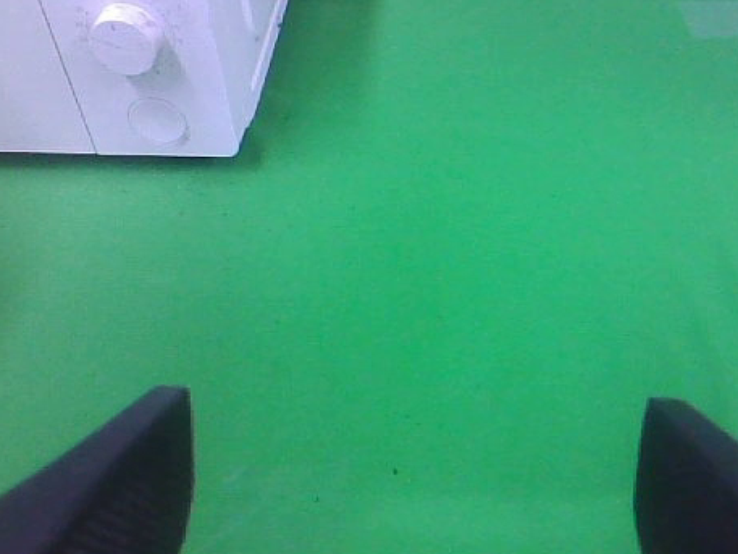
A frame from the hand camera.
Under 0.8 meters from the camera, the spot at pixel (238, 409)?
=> Yes
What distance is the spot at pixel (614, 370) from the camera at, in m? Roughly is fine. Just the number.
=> 0.42
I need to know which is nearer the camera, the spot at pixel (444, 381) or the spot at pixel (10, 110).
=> spot at pixel (444, 381)
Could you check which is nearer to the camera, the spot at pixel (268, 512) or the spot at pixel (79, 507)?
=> spot at pixel (79, 507)
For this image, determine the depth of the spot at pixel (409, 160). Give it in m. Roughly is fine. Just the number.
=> 0.54
